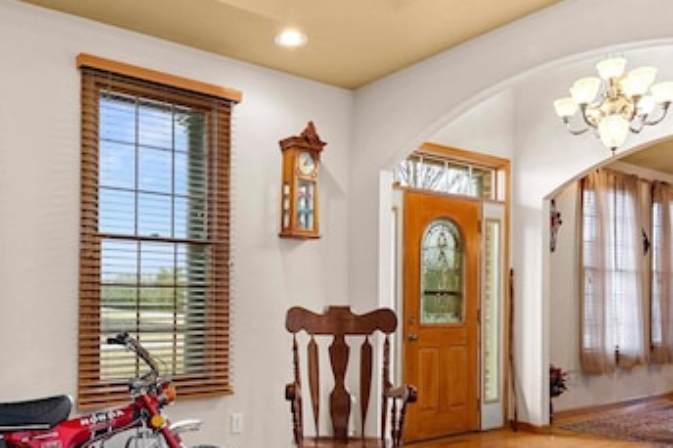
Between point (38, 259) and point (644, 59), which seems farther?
point (644, 59)

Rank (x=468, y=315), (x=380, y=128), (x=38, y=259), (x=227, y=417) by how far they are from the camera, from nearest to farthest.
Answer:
(x=38, y=259), (x=227, y=417), (x=380, y=128), (x=468, y=315)

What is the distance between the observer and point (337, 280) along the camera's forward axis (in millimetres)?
4223

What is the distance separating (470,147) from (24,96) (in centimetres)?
369

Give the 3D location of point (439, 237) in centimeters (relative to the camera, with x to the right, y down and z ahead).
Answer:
(86, 14, 513)

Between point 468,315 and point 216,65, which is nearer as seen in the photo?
point 216,65

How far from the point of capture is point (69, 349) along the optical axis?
119 inches

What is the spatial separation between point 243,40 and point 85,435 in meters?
2.39

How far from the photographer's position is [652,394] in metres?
7.14

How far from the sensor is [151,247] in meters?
3.42

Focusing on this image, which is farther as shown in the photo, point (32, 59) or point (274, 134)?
point (274, 134)

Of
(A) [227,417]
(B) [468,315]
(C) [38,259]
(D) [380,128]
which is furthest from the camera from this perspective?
(B) [468,315]

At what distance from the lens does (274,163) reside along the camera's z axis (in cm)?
398

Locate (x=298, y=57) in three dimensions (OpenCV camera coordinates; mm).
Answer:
(-260, -1033, 3863)

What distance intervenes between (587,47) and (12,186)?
301 cm

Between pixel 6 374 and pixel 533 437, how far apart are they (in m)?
4.19

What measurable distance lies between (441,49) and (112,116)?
6.65 ft

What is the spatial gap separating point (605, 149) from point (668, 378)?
12.7 feet

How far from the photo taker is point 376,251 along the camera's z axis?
13.4 feet

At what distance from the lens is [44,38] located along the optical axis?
10.4 ft

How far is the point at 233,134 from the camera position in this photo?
12.5 feet

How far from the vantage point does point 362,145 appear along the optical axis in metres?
4.34

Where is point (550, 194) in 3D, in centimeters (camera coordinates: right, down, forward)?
(191, -23, 554)
